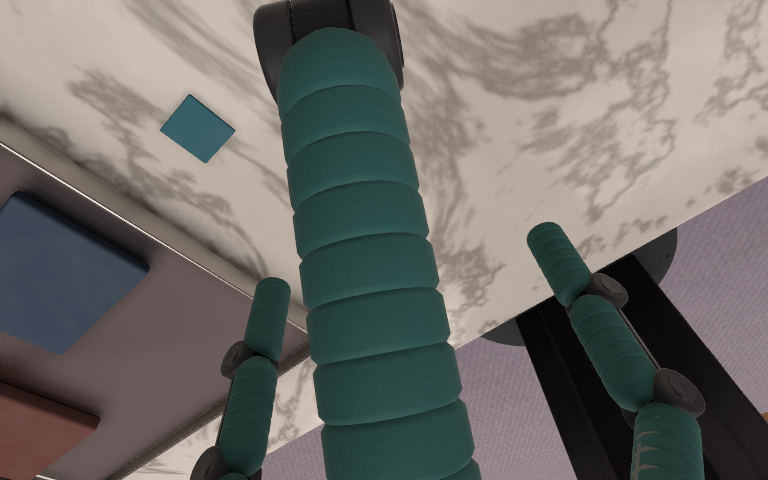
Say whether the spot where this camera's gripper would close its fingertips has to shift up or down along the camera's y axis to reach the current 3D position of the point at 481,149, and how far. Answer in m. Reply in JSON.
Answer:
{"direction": "up", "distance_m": 0.066}

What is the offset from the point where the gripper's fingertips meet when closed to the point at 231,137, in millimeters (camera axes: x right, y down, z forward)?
(-136, -72, 204)

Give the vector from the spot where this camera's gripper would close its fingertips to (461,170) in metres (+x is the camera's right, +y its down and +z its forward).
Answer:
(0.071, -0.049, 0.239)

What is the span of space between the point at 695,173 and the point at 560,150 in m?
0.148

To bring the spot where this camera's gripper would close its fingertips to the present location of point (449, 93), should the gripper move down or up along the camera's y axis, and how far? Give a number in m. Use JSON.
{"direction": "up", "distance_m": 0.106}

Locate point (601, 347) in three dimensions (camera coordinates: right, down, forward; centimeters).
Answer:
(7.1, 3.5, 14.1)

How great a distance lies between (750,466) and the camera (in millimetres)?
536

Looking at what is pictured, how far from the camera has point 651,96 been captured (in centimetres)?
37.9

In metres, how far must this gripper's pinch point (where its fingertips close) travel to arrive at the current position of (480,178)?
0.265

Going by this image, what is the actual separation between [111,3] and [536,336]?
0.810 m

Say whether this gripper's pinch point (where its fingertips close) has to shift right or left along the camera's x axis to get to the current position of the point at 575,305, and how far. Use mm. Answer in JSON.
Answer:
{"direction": "right", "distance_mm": 66}

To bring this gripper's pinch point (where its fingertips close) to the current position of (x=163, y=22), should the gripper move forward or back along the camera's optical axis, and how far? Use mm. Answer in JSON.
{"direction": "forward", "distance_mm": 146}

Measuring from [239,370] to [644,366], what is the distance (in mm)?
136

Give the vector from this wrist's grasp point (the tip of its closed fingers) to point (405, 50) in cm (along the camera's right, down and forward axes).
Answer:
(1.4, -13.2, 16.8)

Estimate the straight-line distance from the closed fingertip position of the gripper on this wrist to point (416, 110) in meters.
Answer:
0.222

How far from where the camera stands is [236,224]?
1.434 ft

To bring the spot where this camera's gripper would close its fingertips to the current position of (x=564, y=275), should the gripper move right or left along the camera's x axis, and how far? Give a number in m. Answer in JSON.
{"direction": "right", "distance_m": 0.066}

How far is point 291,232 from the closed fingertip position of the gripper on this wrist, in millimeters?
289

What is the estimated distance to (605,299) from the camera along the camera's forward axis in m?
0.154

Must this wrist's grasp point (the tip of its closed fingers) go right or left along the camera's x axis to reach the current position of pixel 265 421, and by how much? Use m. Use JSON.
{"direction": "left", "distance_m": 0.043}
